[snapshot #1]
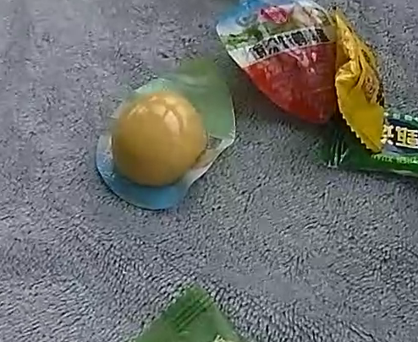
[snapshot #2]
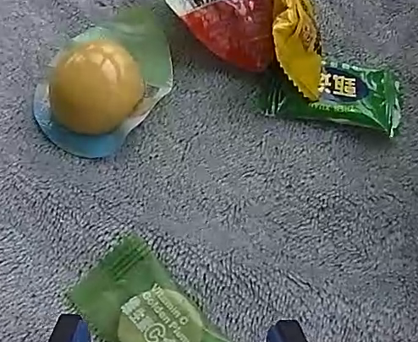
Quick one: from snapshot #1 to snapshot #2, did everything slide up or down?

up

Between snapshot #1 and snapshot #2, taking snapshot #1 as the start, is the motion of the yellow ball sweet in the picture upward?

yes

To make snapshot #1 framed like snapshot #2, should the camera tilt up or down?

down

